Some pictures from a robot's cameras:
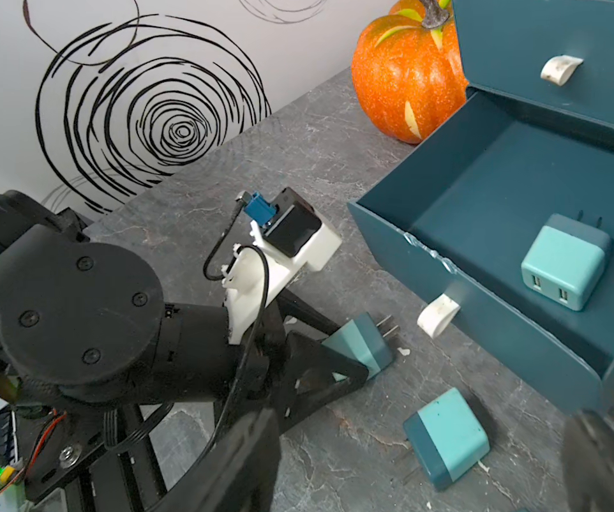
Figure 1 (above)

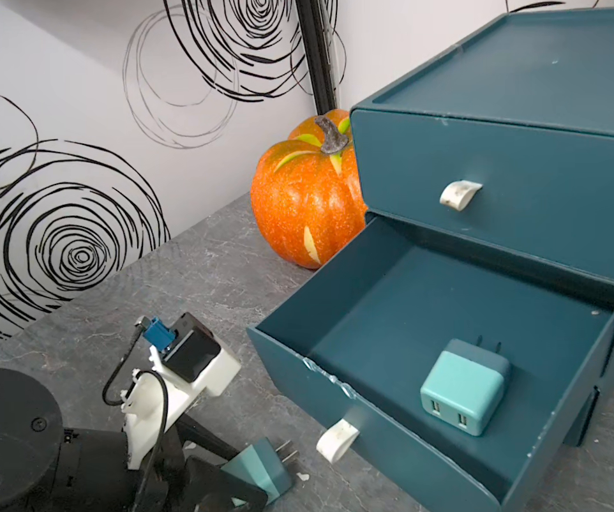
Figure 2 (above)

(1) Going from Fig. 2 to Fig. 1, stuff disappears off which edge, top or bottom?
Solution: Top.
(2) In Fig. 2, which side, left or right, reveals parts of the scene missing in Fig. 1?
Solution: Right.
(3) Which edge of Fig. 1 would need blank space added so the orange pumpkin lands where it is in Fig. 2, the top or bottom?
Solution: Top.
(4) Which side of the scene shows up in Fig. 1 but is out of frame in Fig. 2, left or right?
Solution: Left.
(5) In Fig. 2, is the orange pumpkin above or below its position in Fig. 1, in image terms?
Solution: Below.
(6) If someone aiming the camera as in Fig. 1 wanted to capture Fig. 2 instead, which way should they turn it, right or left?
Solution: Right.
